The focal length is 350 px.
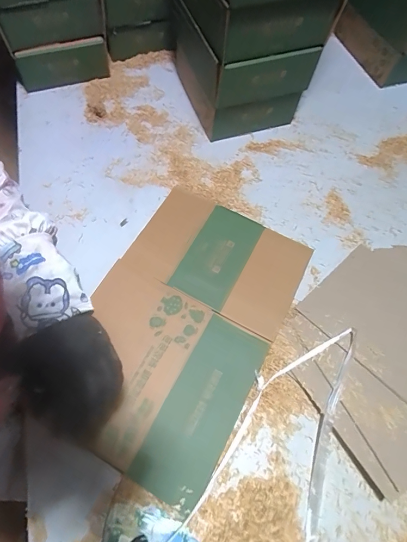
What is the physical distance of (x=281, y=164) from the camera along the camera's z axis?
0.71m

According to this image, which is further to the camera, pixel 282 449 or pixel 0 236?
pixel 282 449

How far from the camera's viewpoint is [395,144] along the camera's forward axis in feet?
2.50

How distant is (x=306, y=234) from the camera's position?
64.9 centimetres

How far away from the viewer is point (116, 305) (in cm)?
54.9

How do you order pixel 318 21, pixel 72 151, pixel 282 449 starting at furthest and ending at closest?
pixel 72 151 → pixel 318 21 → pixel 282 449

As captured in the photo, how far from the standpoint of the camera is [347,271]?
0.61 metres

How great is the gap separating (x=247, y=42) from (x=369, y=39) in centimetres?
44.3

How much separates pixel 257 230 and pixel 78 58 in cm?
55.8

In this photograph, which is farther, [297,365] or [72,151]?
[72,151]

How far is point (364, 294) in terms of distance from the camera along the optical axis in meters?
0.59

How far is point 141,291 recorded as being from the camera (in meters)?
0.56

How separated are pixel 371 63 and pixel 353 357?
75.9cm

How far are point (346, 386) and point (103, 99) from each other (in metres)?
0.73

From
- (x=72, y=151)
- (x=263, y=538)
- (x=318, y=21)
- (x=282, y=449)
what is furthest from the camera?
(x=72, y=151)

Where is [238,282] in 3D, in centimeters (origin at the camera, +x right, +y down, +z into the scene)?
(5.5, 1.7, 57.5)

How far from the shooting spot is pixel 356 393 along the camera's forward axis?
1.704 feet

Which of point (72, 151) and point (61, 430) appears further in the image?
point (72, 151)

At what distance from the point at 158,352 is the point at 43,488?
0.22m

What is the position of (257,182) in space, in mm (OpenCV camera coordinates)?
(104, -177, 686)

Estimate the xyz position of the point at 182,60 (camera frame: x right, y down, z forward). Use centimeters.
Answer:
(-4.8, -48.2, 76.2)

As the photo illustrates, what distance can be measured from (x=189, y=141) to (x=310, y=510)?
2.124 ft

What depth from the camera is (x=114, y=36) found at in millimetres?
757
